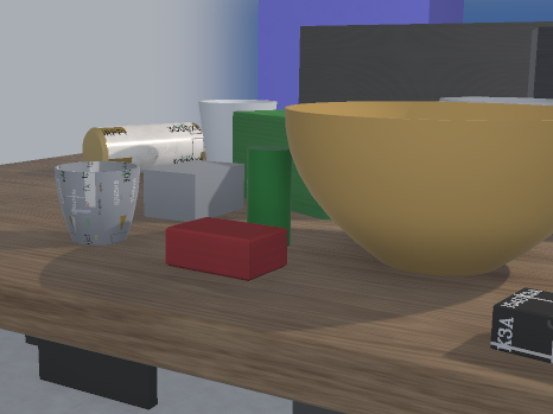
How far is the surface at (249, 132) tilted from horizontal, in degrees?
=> About 90 deg.
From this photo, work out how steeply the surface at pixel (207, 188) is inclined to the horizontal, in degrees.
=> About 90 deg.
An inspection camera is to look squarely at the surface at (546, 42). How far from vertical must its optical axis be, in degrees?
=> About 90 deg.
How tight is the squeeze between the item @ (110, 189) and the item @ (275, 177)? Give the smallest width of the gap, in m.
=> About 0.074 m.
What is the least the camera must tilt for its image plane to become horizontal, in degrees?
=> About 80 deg.
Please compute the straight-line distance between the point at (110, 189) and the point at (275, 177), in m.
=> About 0.109 m.
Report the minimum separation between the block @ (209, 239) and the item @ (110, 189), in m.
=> About 0.058 m.
